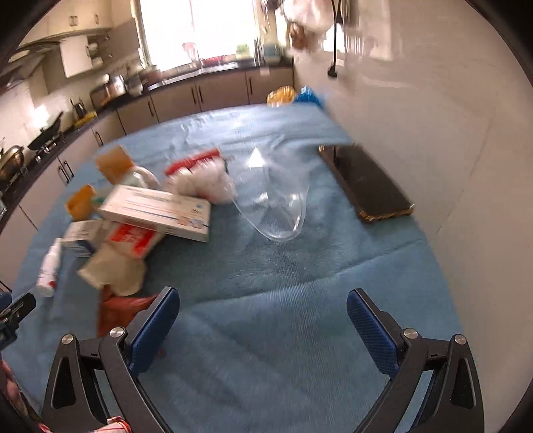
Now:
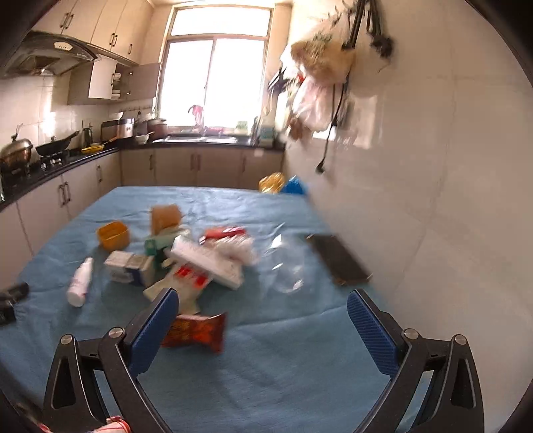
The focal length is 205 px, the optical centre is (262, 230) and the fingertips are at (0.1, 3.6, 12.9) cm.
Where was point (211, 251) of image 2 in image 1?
[166, 194]
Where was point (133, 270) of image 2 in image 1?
[83, 242]
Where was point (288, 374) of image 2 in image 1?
[269, 389]
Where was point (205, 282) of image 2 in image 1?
[149, 243]
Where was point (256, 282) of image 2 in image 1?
[234, 226]
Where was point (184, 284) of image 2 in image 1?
[119, 251]
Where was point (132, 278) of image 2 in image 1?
[88, 251]
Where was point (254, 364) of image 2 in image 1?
[215, 371]
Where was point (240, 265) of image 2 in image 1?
[208, 204]
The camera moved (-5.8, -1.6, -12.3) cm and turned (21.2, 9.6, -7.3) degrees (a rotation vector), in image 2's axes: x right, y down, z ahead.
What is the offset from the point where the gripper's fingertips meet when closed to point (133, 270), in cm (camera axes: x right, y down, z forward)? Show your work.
Match in image 1: (83, 242)
Lens distortion: too large to triangulate
Depth by eye: about 24.9 cm
Right of the camera: about -18.6 cm
Down from the camera: about 5.9 cm
Offset = (right, down, depth) - fingertips = (-18.6, 5.9, 24.9) - (0.1, 3.6, 12.9) = (-18.7, 2.3, 12.0) cm
Would closing now pinch that exact spot? no
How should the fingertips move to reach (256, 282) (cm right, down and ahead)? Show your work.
Match in image 1: (234, 226)
Lens distortion: small
With the camera's turn undone = (234, 226) rotated by (-21.2, -9.6, 7.3) degrees = (190, 300)
Disparity in x = 190 - 256 = -66 px
Pixels from centre = 190 - 262 = -72 px
Depth = (focal length * move right - pixels from centre * move ahead) / disparity = (205 * (-5.8) - (-72) * (-12.3)) / (-66) = (-1189 - 885.6) / (-66) = -2074.6 / (-66) = 31.4 cm
Right of the camera: about -0.9 cm
Down from the camera: about 8.3 cm
Offset = (right, down, depth) - fingertips = (-0.9, 8.3, 31.4) - (0.1, 3.6, 12.9) = (-1.0, 4.7, 18.5) cm
Would closing now pinch that exact spot? no
